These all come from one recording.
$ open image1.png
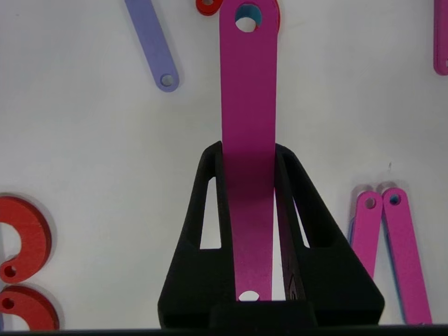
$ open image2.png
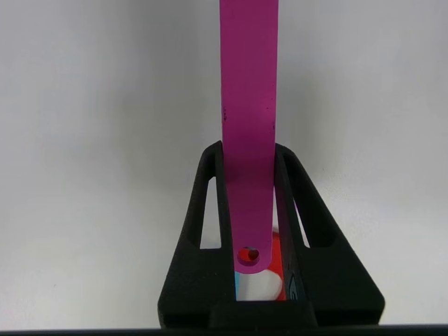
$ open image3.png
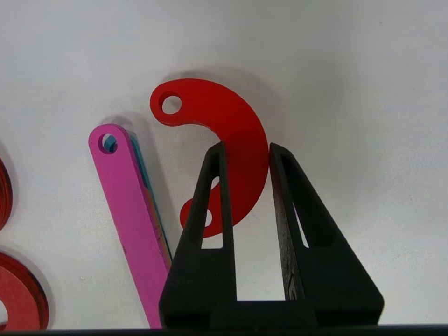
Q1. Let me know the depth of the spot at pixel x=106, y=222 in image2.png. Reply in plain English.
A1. It's 16.6 cm away.

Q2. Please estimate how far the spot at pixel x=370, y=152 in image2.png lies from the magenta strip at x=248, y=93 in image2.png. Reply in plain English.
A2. I'd say 8.9 cm.

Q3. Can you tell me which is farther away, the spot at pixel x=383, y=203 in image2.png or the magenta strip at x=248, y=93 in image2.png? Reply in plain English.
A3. My answer is the spot at pixel x=383, y=203 in image2.png.

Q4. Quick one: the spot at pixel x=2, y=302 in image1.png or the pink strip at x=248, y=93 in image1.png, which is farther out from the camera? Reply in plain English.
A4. I'd go with the spot at pixel x=2, y=302 in image1.png.

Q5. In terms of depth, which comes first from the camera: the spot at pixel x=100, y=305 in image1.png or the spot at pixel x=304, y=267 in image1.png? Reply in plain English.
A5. the spot at pixel x=304, y=267 in image1.png

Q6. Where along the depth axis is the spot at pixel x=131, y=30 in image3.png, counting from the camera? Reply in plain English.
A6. The camera is 13.8 cm from the spot at pixel x=131, y=30 in image3.png.

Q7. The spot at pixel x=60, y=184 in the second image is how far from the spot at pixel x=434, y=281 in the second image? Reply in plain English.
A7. It's about 22.5 cm.

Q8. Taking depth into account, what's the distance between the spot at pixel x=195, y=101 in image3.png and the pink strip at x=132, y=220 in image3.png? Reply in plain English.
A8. It comes to 6.5 cm.

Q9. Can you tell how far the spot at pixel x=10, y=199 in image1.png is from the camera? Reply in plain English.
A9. It's about 23.7 cm away.

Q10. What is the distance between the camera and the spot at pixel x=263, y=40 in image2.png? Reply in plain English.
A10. 10.0 cm from the camera.

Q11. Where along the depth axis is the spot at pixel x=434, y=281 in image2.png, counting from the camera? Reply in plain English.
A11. Roughly 18.1 cm from the viewpoint.

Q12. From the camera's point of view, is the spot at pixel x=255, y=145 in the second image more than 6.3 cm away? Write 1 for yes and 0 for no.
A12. 1

